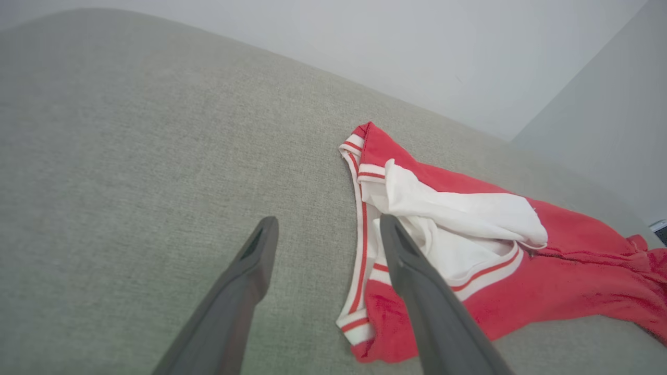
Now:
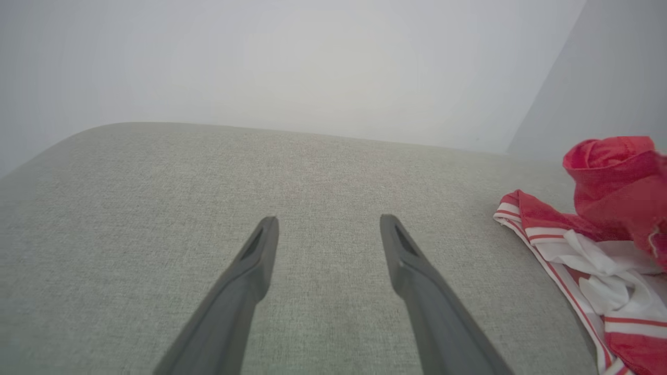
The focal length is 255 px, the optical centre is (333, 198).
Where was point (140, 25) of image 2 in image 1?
out of view
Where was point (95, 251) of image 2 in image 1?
[96, 149]
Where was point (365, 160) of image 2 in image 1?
[387, 115]
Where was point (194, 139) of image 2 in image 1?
[207, 47]
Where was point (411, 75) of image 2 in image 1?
[447, 36]
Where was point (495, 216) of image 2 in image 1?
hidden
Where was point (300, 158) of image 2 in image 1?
[322, 96]
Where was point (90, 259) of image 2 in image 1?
[91, 156]
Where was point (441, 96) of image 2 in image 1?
[469, 67]
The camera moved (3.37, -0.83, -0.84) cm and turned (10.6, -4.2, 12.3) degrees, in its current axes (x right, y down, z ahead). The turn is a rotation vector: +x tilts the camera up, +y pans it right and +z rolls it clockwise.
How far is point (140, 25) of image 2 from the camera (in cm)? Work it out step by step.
Same point in image 1: out of view, so can't triangulate
Depth ≈ 48.2 cm
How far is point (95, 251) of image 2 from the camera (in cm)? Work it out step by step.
Same point in image 1: (96, 149)
Lens distortion: too large to triangulate
Depth ≈ 19.1 cm
